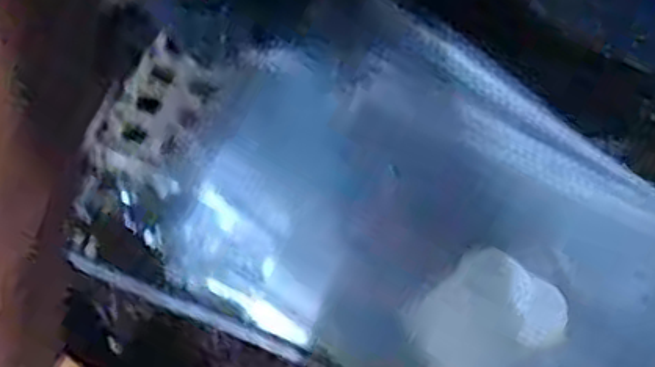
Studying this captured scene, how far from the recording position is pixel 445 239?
1.620 feet

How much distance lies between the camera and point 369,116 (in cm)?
49.5

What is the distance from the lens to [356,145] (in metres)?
0.49

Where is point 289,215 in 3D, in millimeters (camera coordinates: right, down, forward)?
(-20, 16, 489)

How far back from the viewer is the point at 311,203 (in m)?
0.49

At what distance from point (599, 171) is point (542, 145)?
0.105 ft

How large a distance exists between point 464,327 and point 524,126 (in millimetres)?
109

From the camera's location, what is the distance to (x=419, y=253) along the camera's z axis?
493mm

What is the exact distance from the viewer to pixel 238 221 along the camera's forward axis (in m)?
0.49

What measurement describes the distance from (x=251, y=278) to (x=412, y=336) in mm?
88

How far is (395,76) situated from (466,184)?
0.07 m

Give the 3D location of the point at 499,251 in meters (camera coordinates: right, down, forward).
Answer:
(0.089, 0.035, 0.490)

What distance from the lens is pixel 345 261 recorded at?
1.608 feet

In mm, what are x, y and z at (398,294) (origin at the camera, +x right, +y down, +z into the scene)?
(37, 57, 489)

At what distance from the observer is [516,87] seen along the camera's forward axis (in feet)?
1.62

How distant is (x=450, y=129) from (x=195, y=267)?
14.9 cm

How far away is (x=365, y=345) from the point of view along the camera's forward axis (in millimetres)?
483

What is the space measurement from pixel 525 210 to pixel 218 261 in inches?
6.31
